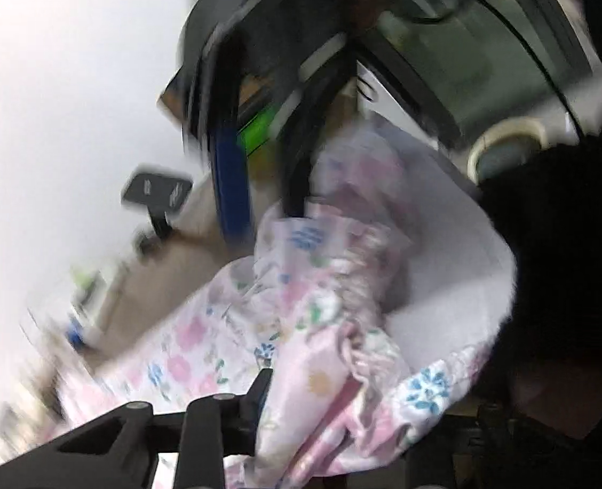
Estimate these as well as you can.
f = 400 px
* **farther from camera (the point at <76, 252> vs the point at <113, 163>):** The point at <113, 163>.
* **depth of the point at <63, 259>:** 83.7 cm.
* **the point at <516, 71> or the point at <222, 129> farther away:** The point at <516, 71>.
* **point-to-point distance the point at <516, 71>–the point at <76, 252>:** 145.3 cm.
* **camera depth of the point at <200, 96>:** 14.0 cm.
* **the point at <222, 129>–the point at <113, 163> distance:** 104.4 cm.
* **the point at <433, 480> camera range:** 6.0 cm.
